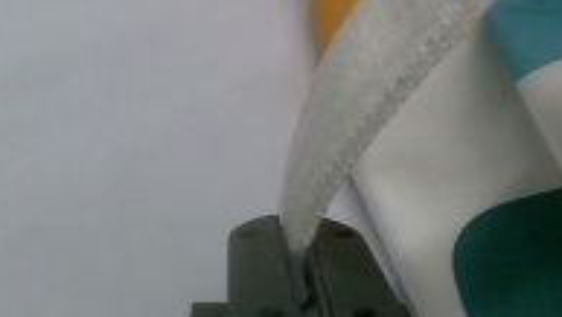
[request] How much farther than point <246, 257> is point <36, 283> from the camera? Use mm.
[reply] Close to 75 millimetres.
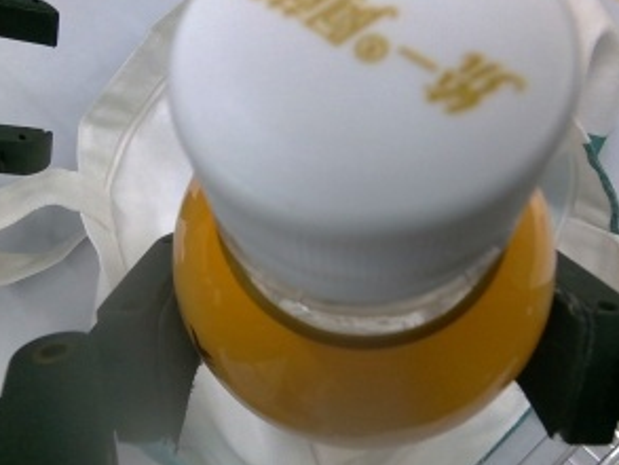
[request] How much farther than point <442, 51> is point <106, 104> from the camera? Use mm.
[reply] Close to 214 millimetres.
